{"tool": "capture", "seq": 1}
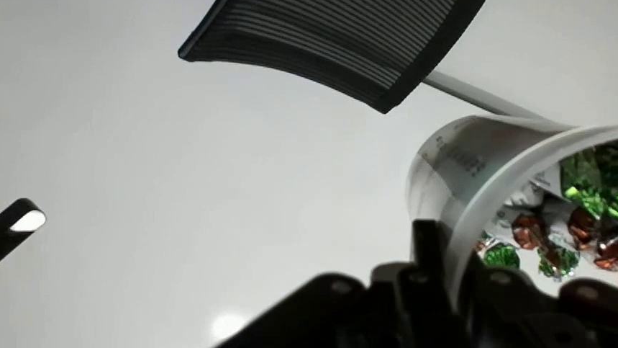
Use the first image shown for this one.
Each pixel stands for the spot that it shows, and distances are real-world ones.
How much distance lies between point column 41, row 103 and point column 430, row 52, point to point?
The distance from point column 41, row 103 to point column 430, row 52 is 813 millimeters.
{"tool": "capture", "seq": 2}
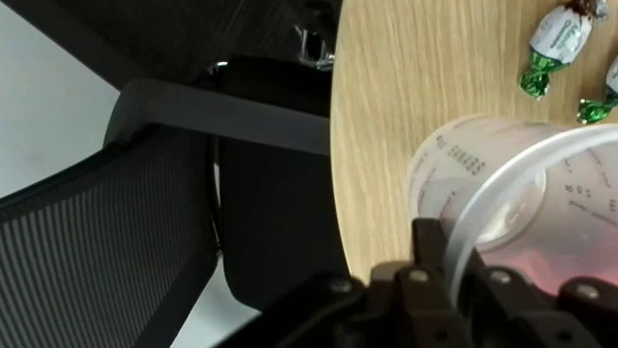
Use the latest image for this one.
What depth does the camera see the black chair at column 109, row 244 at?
The black chair at column 109, row 244 is at a depth of 597 millimeters.
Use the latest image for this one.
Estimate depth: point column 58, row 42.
From the lens, point column 58, row 42 is about 1319 millimeters away.
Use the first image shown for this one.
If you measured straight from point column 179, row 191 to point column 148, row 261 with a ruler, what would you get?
The segment joining point column 179, row 191 and point column 148, row 261 has a length of 190 millimeters.
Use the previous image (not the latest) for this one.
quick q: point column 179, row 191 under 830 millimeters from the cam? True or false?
false
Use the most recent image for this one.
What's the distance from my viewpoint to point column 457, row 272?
The camera sees point column 457, row 272 at a depth of 137 millimeters.
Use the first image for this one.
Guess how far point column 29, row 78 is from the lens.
In camera coordinates, point column 29, row 78 has a depth of 1130 millimeters.
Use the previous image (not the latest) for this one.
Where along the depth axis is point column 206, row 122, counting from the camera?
Point column 206, row 122 lies at roughly 1096 millimeters from the camera.
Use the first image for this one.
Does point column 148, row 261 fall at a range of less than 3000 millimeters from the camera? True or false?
true
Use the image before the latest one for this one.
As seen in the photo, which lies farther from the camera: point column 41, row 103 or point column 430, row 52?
For point column 41, row 103 versus point column 430, row 52, the deeper object is point column 41, row 103.
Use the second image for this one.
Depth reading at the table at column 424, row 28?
From the lens, the table at column 424, row 28 is about 262 millimeters away.
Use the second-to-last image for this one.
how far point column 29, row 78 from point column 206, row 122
As the crow flies, point column 29, row 78 to point column 206, row 122 is 378 millimeters.
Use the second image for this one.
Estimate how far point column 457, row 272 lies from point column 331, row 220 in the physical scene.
The distance from point column 331, row 220 to point column 457, row 272 is 595 millimeters.
